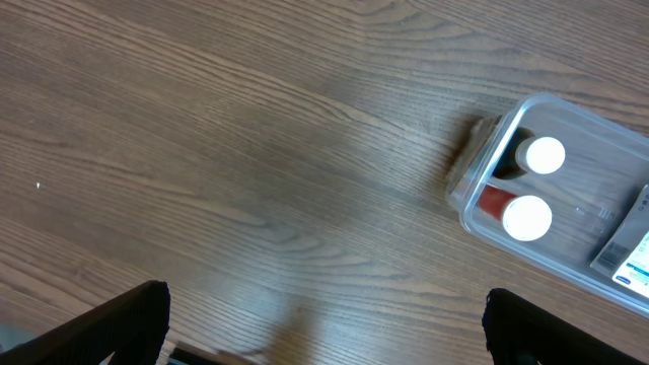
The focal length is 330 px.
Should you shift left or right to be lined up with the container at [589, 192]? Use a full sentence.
In this image, the container at [589, 192] sits on the gripper's right.
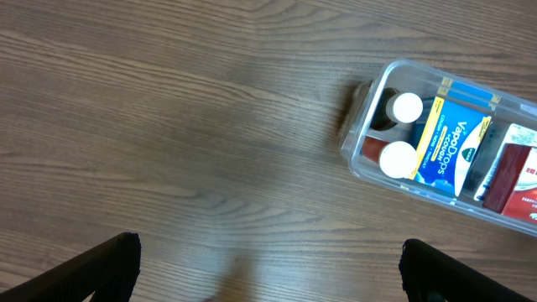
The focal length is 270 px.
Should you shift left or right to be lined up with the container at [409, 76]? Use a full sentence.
In this image, the container at [409, 76] sits on the gripper's right.
